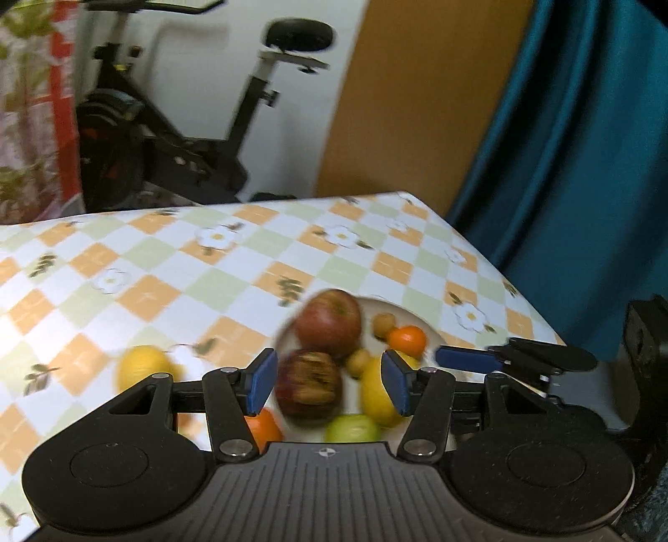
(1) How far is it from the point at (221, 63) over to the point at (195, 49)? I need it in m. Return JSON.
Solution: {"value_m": 0.137}
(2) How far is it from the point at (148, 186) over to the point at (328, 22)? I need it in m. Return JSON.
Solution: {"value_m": 0.904}
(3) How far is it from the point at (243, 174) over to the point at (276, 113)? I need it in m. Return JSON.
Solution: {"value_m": 0.300}
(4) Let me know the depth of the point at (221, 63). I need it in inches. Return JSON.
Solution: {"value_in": 36.3}
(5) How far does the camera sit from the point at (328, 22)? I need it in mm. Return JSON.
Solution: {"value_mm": 831}
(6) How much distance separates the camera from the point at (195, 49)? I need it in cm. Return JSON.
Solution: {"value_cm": 87.4}
